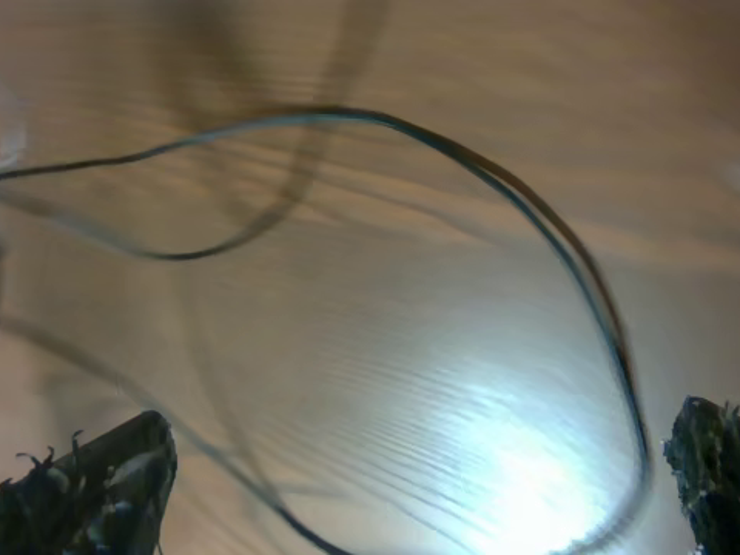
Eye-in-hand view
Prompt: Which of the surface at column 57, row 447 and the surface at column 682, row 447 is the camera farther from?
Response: The surface at column 57, row 447

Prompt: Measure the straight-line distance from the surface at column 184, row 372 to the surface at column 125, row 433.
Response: Around 34.9 cm

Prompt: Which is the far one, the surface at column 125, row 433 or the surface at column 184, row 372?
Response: The surface at column 184, row 372

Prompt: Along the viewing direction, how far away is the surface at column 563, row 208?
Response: Around 24.2 cm

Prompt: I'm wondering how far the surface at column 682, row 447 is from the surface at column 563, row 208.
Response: Around 17.7 cm

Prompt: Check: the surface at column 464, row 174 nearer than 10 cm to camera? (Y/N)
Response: N

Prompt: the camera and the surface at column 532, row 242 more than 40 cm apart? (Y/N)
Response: N

